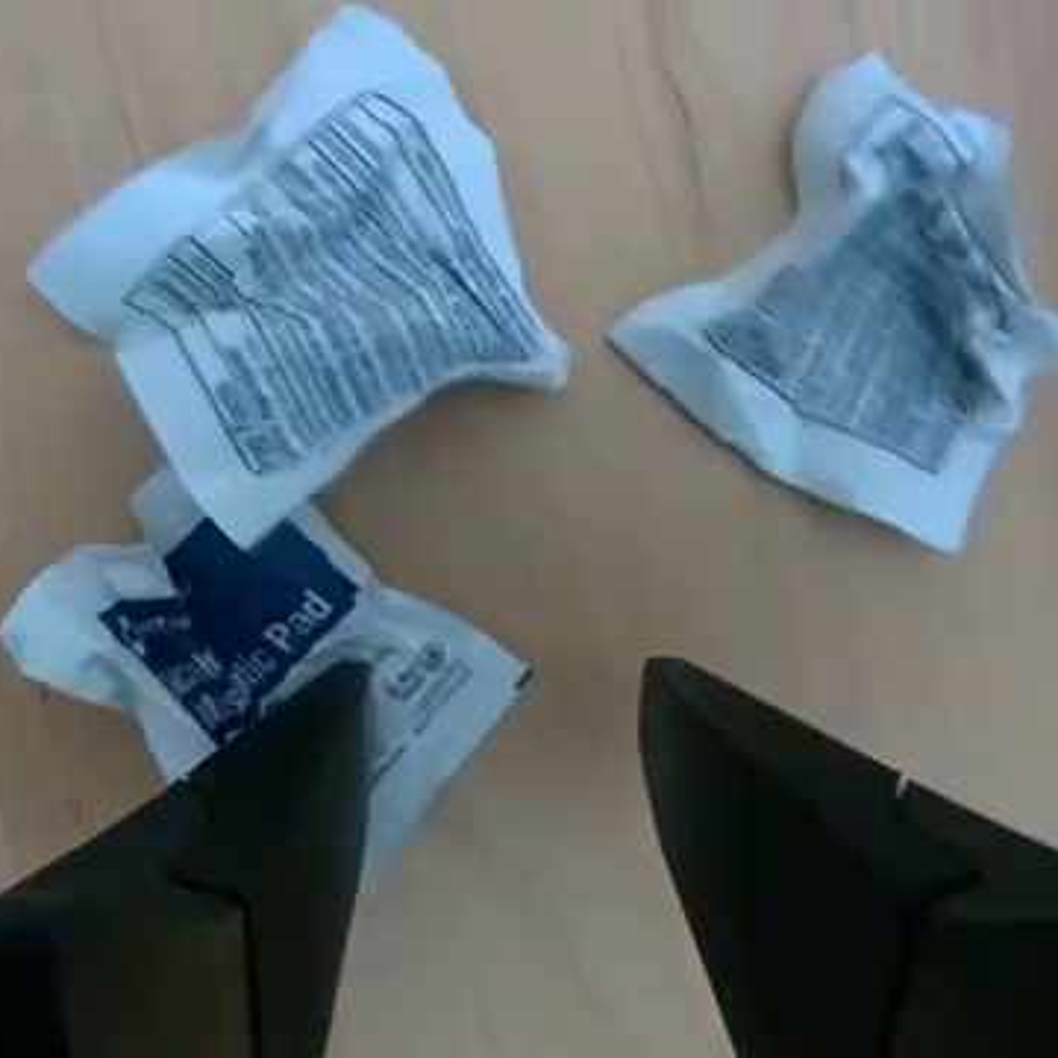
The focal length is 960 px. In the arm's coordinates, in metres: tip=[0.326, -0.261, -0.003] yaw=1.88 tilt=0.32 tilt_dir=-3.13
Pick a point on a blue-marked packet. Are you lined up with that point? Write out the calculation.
Blue-marked packet: pixel (418, 692)
Where the gripper would land: (494, 695)
Error right in the picture ≈ -0.009 m
Error up in the picture ≈ 0.001 m
Picture right, in the arm's axes = (cos(yaw), sin(yaw)) = (cos(1.88), sin(1.88)) = (-0.304, 0.953)
Picture up, in the arm's axes = (-sin(yaw), cos(yaw)) = (-0.953, -0.304)
Move = error right × picture right + error up × picture up = -0.009 × (-0.304, 0.953) + 0.001 × (-0.953, -0.304) = (0.002, -0.009) m
Target = tip + move = (0.326, -0.261) + (0.002, -0.009) = (0.328, -0.270) m
Length of the move = √(0.002² + (-0.009)²) = 0.009 m
Lined up (within 0.02 m)? 0.009 < 0.02, so yes
